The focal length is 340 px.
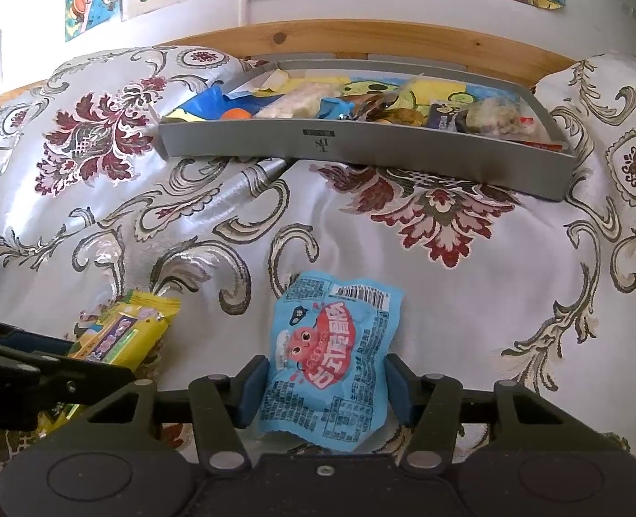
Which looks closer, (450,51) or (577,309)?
(577,309)

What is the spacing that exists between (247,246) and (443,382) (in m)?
0.138

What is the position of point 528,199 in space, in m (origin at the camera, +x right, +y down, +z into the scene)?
(0.137, -0.041, 0.187)

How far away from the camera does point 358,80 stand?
402mm

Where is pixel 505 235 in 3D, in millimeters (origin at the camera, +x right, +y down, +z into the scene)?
(106, -15, 170)

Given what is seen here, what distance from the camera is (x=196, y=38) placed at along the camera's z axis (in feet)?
1.446

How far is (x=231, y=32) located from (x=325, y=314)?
1.602 ft

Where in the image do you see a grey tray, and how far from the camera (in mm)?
(367, 145), 222 mm

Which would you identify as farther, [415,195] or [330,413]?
[415,195]

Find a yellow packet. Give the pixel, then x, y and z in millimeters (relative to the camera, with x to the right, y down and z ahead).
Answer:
[129, 327], at (-96, 33, 149)

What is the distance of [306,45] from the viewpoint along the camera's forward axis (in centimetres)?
41.7

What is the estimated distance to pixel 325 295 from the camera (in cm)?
16.3

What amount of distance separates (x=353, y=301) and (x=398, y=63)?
0.377 metres

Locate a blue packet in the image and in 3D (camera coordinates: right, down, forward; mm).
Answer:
(331, 359), at (5, 43, 139)

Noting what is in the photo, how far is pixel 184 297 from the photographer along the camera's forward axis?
0.607 ft

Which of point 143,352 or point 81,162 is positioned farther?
point 81,162

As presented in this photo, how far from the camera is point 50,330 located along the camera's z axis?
16.8cm

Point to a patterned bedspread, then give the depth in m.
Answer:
(480,287), 0.161 m

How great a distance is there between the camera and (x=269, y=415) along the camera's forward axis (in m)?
0.126

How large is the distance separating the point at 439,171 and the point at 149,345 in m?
0.204

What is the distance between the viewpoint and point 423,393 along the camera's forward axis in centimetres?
9.2
